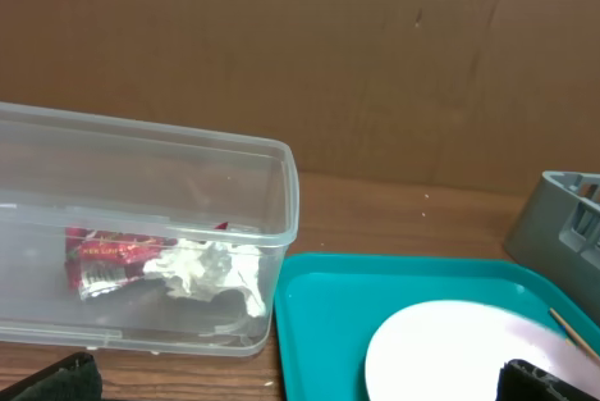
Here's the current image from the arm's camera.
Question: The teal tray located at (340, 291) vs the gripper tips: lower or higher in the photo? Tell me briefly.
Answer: In the photo, the teal tray located at (340, 291) appears higher than the gripper tips.

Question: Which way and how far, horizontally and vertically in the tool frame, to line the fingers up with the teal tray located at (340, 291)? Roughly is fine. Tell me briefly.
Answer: It's 4 cm to the right and 15 cm down.

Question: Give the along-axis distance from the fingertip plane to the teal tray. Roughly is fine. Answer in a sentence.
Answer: The fingertips would come level with the teal tray after a forward move of 25 cm.

